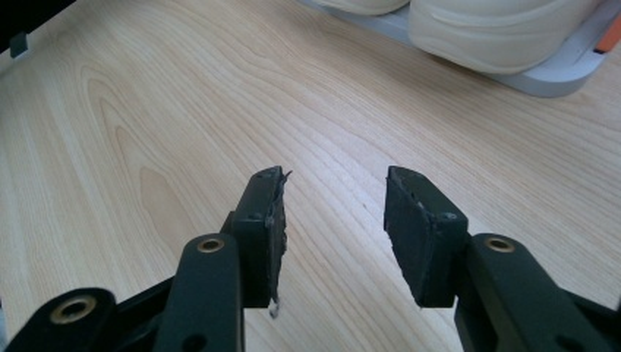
Question: Which has the larger depth value, the shoe rack @ (542, 77) or the spot at (217, 179)?
Answer: spot at (217, 179)

Question: The spot at (236, 126) or the spot at (287, 204): which one is nearer the camera?
Answer: spot at (287, 204)

Question: If you measured from the camera, would the spot at (488, 145) or the spot at (169, 138) be closer?
Answer: spot at (488, 145)

Question: From the camera, how far is the spot at (346, 260) in metres? Digits only.
Answer: 0.169

Question: Please report the distance between the lens and the spot at (339, 81). [metres] Digits only.
Answer: 0.227

Question: Please estimate how far the spot at (287, 204) lies from the shoe rack @ (542, 77). [metres] Digits only.
Answer: 0.160

